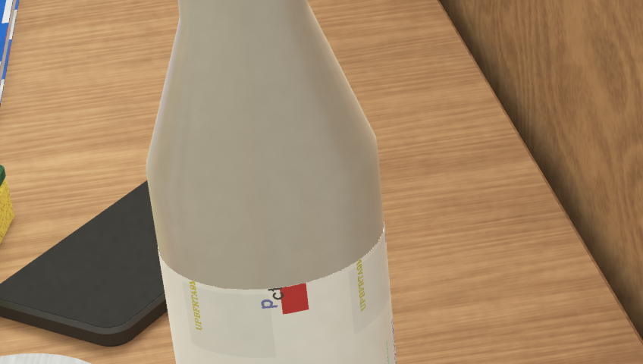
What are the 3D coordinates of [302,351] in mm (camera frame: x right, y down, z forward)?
(-5, 43, 412)

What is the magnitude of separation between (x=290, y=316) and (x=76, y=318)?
0.22 meters

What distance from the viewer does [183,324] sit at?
0.42 m

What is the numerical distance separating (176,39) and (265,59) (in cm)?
2.6

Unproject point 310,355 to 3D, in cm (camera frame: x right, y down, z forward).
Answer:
(-0.3, 4.4, 41.3)

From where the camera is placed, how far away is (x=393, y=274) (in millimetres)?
630

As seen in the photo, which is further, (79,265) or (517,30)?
(517,30)

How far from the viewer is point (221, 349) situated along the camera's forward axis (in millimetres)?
415

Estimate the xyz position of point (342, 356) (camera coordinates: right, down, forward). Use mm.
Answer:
(5, 45, 417)

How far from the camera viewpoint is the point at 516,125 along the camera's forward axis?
777 mm

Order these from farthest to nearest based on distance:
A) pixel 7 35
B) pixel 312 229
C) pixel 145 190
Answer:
pixel 7 35 → pixel 145 190 → pixel 312 229

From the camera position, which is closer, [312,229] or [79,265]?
[312,229]

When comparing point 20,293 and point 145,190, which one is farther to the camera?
point 145,190

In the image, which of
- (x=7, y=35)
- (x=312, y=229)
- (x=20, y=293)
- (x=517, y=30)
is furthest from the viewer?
(x=7, y=35)

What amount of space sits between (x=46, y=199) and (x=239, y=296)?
0.33 meters

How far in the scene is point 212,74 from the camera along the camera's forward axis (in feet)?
1.28

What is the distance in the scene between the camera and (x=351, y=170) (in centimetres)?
40.1

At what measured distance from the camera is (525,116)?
756 mm

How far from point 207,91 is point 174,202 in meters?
0.03

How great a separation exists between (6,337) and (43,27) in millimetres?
328

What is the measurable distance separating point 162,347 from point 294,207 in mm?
218

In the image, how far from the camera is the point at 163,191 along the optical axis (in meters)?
0.40

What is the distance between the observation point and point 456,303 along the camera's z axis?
0.61 meters
